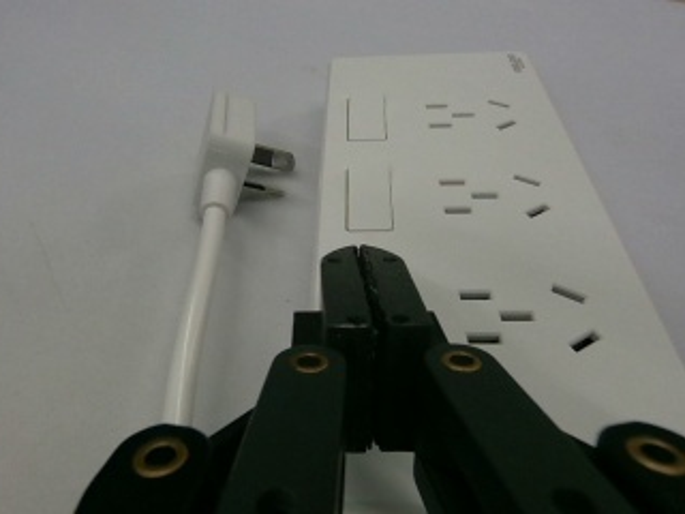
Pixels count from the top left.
Q1. Which is more close to camera, pixel (227, 390) or pixel (656, 146)?
(a) pixel (227, 390) (b) pixel (656, 146)
A1. a

Q2. What distance separates pixel (673, 412) from the camera?
(a) 0.100 m (b) 0.175 m
A2. a

Q3. Which has more distance from the camera: pixel (527, 101) or pixel (602, 76)?
(a) pixel (527, 101) (b) pixel (602, 76)
A3. b

Q4. Work out which of pixel (478, 37) and pixel (671, 358) is closer to the camera.
(a) pixel (478, 37) (b) pixel (671, 358)
A4. b

Q5. If I drew a straight line from pixel (671, 358) to pixel (478, 37), how long would it be?
(a) 0.141 m (b) 0.216 m (c) 0.329 m
A5. b

